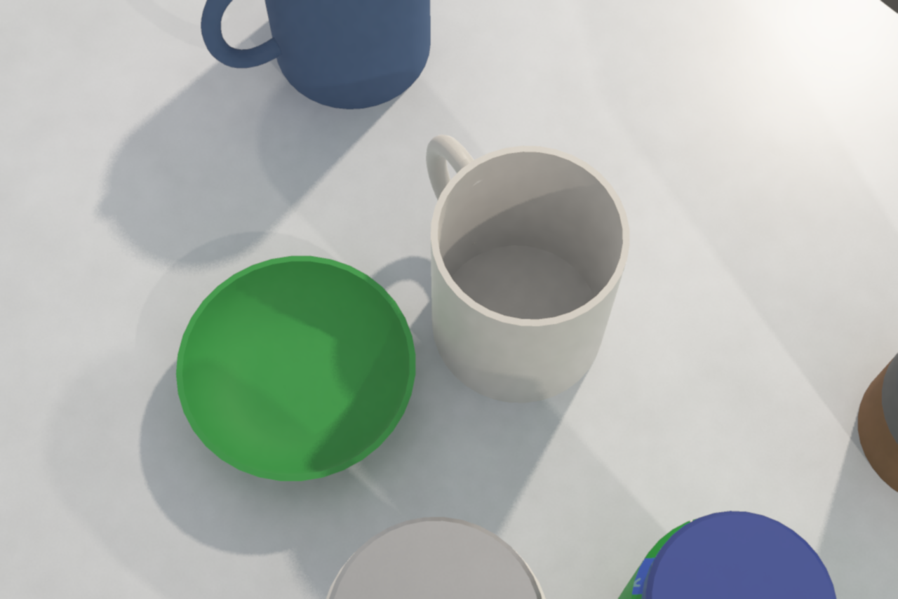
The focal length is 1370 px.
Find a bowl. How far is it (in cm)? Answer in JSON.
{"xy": [295, 368], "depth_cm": 67.2}
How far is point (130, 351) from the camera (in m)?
0.679
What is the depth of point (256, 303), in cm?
67.6
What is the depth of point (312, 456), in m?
0.649
